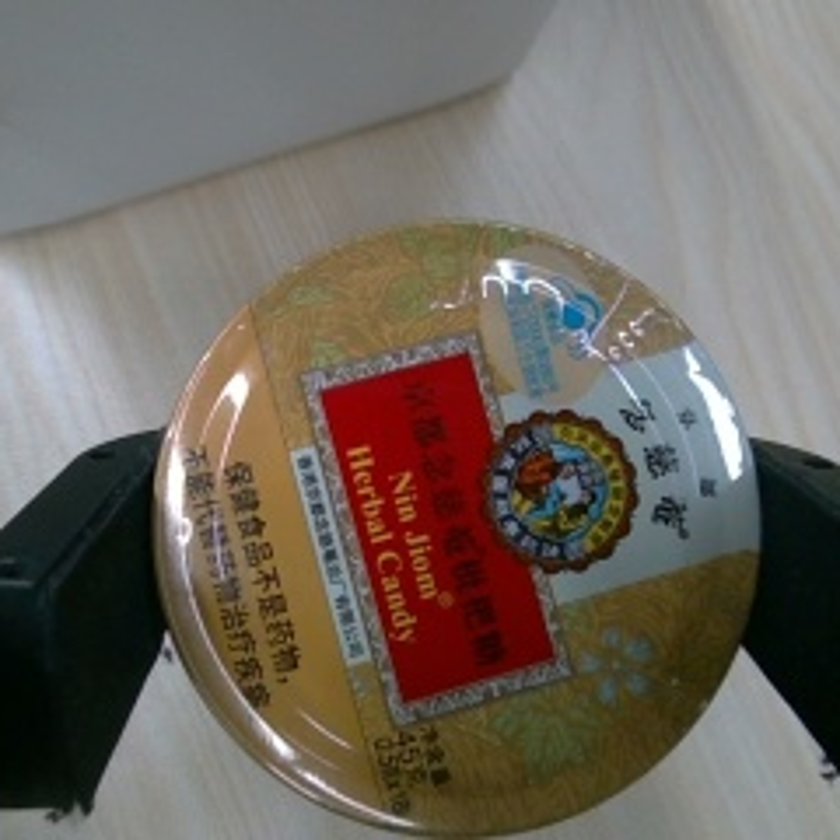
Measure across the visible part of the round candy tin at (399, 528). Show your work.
Physical size ~ 6.7 cm
Edge pixels: (159, 528), (757, 528)
Apparent size = 757 - 159 = 598 px
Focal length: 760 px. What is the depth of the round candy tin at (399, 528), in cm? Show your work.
Distance = focal length * physical size / apparent size = 760 * 6.7 / 598 = 8.5 cm
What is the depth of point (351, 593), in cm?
8.1
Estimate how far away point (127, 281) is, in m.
0.202
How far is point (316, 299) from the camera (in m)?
0.084
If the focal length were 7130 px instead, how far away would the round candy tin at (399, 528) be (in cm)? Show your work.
Distance = focal length * physical size / apparent size = 7130 * 6.7 / 598 = 79.9 cm
